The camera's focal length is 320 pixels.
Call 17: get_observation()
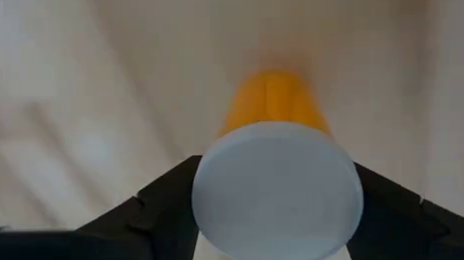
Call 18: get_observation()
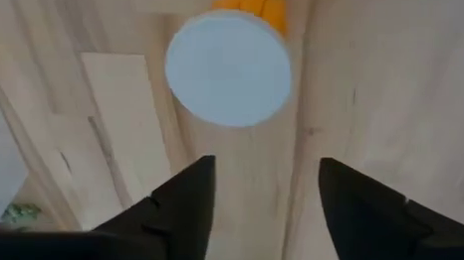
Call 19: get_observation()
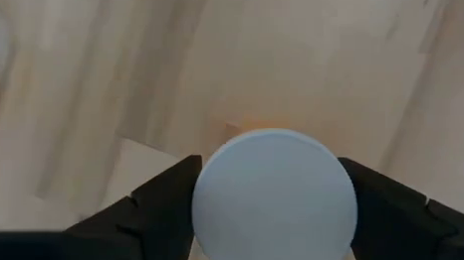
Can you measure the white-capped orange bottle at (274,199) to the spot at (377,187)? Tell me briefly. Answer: About 2.6 centimetres.
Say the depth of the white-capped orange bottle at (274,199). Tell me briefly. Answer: About 8.4 centimetres.
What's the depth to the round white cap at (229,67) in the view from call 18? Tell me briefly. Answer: It's about 10.3 centimetres away.
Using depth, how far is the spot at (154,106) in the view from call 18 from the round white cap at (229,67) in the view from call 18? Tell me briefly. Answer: It's about 11.8 centimetres.
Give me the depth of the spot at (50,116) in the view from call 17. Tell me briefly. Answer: 19.2 centimetres.
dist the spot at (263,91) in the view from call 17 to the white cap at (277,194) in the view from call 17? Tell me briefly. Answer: Around 5.4 centimetres.
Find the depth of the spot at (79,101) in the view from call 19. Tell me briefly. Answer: Somewhere near 17.2 centimetres.
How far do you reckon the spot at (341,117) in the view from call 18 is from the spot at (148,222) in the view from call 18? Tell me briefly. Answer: It's about 15.6 centimetres.
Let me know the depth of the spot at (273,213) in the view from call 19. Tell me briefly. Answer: The spot at (273,213) in the view from call 19 sits about 8.4 centimetres away.
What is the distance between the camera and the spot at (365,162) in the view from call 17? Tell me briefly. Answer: Somewhere near 16.6 centimetres.
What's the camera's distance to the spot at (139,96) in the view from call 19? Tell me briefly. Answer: Looks like 16.9 centimetres.
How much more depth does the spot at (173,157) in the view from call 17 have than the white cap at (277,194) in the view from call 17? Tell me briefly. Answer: 11.3 centimetres farther.
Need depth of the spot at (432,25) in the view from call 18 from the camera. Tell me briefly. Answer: 15.0 centimetres from the camera.
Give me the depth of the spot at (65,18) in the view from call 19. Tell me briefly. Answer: Roughly 16.6 centimetres.
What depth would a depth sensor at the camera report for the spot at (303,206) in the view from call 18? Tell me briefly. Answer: That's 25.4 centimetres.
